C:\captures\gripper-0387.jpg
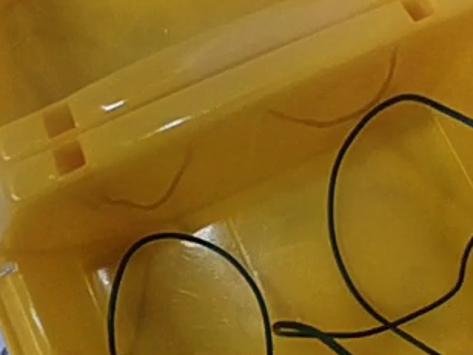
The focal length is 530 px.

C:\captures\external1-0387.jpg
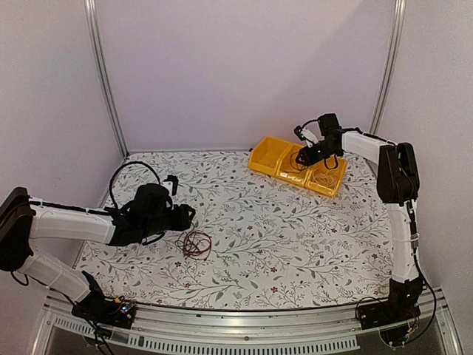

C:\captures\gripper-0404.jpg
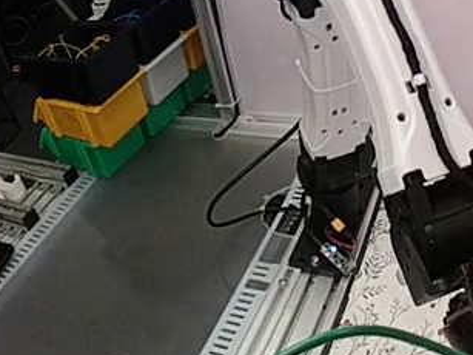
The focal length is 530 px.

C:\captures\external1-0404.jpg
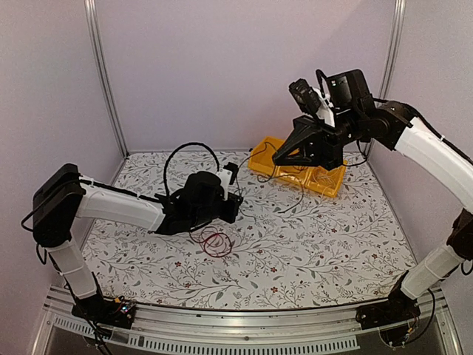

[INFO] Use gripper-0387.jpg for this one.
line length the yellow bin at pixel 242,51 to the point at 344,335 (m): 0.106
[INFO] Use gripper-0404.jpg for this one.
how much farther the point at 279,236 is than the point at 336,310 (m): 0.109
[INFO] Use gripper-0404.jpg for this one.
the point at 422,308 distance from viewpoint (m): 0.557
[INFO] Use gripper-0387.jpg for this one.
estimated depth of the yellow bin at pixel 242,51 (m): 0.115
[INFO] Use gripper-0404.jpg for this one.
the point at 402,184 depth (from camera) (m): 0.309
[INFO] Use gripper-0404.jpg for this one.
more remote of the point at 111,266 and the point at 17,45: point at 17,45
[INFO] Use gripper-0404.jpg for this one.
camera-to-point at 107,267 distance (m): 0.709
